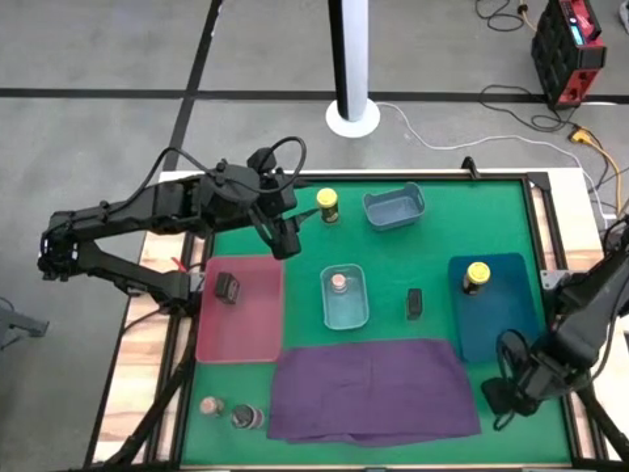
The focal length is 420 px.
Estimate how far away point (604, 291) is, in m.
0.627
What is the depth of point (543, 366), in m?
0.642
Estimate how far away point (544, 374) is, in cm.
63.4
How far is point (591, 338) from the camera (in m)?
0.609
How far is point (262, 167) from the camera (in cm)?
69.7
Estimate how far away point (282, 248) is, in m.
0.699
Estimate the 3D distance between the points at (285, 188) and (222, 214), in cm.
10.2
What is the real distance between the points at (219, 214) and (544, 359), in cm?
53.5
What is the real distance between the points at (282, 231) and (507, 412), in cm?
50.2
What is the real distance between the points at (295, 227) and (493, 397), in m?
0.456
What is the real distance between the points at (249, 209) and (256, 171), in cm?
8.6
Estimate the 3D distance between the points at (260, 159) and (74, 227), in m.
0.296
